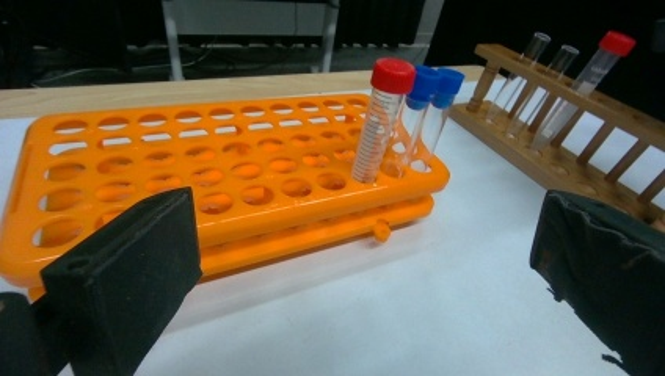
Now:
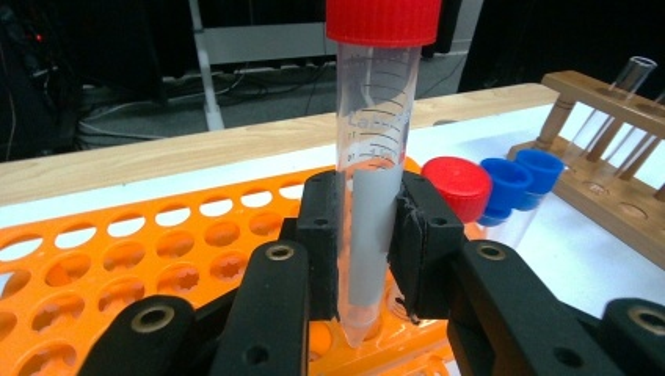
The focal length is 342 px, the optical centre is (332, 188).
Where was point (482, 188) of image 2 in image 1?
[408, 71]
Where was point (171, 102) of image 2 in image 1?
[135, 71]
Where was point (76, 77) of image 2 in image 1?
[27, 35]
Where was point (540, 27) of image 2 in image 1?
[492, 24]
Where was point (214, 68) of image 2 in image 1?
[180, 39]
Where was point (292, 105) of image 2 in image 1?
hidden
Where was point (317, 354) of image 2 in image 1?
[302, 196]
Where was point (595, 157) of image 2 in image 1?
[512, 115]
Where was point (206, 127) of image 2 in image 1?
hidden
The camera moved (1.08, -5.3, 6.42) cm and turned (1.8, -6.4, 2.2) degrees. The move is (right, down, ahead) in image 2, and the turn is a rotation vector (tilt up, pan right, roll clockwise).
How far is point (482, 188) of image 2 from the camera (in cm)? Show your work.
Match in image 1: (408, 71)
Lens distortion: small
With the camera's turn undone = (408, 71) rotated by (-1.8, 6.4, -2.2) degrees = (444, 76)
Shift in y = 76 - 188 = -112 px
Pixels from centre = 76 - 188 = -112 px
Depth = (focal length × move down - pixels from centre × move ahead) / shift = (342 × (-5.3) - (-112) × 6.42) / (-112) = (-1812.6 - (-719.04)) / (-112) = -1093.56 / (-112) = 9.8 cm
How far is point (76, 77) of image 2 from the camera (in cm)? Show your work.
Match in image 1: (27, 35)
Lens distortion: small
With the camera's turn undone = (27, 35) rotated by (-1.8, 6.4, -2.2) degrees = (88, 70)
Shift in x = 88 - 76 = 12 px
Pixels from centre = 88 - 332 = -244 px
Depth = (focal length × move right - pixels from centre × move ahead) / shift = (342 × 1.08 - (-244) × 6.42) / 12 = (369.36 - (-1566.48)) / 12 = 1935.84 / 12 = 161.3 cm
